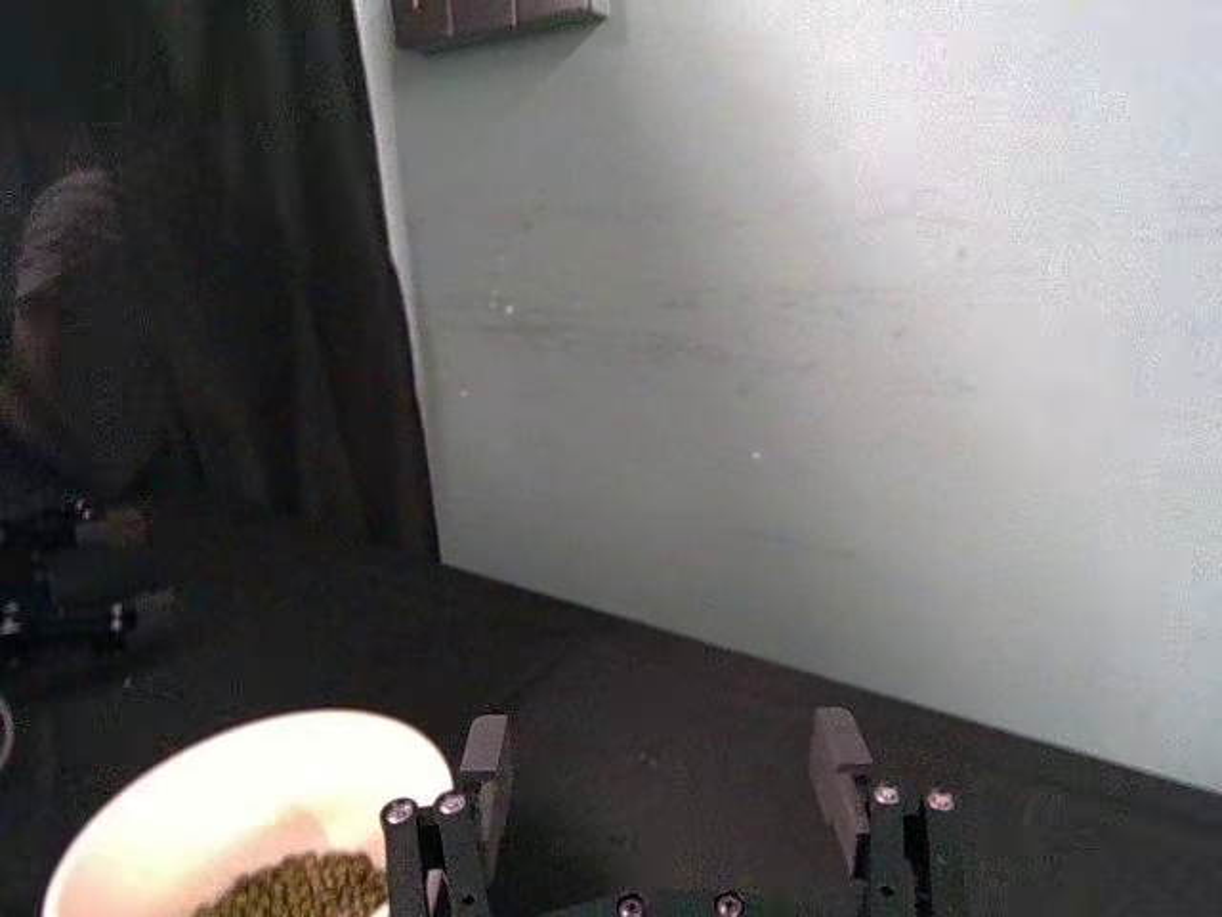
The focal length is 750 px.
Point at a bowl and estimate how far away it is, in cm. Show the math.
Position in the image: (264, 791)
Edge pixels: (218, 735), (253, 870)
Size in pixels = √((253 - 218)² + (870 - 735)²) = 139 px
Actual size ≈ 6.1 cm
Distance = focal length × actual size / size in pixels = 750 × 6.1 / 139 = 32.9 cm
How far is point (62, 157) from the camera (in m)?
0.764
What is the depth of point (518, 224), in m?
0.878
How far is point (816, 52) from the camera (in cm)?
66.0
